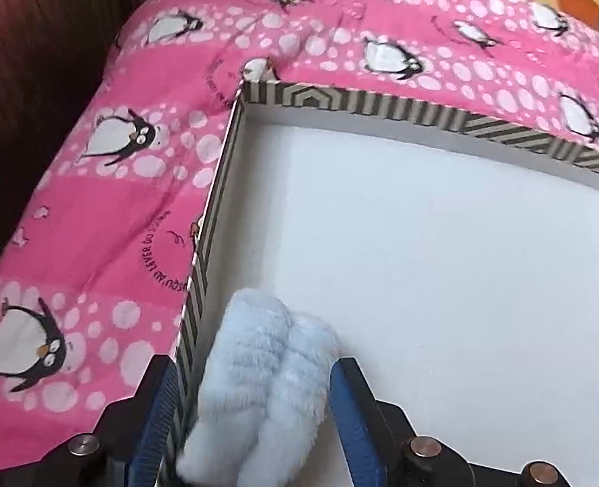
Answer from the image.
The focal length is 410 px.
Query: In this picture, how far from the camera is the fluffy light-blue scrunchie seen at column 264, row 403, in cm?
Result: 13.9 cm
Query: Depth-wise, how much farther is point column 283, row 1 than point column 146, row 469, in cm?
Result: 26.8 cm
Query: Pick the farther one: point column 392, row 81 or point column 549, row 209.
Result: Point column 392, row 81
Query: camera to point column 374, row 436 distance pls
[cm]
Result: 8.2 cm
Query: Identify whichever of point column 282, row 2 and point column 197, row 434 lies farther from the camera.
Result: Point column 282, row 2
